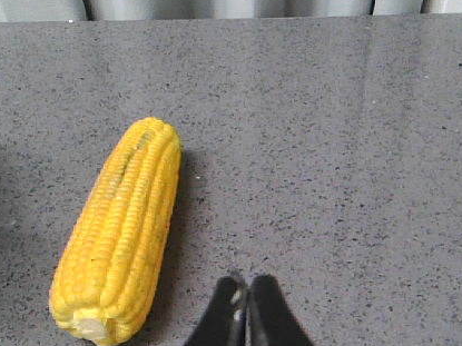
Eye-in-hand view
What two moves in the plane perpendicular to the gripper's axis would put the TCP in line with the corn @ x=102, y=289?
Left: 6.5 cm, down: 7.0 cm
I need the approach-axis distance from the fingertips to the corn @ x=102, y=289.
11.8 cm
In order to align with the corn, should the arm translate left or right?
Left
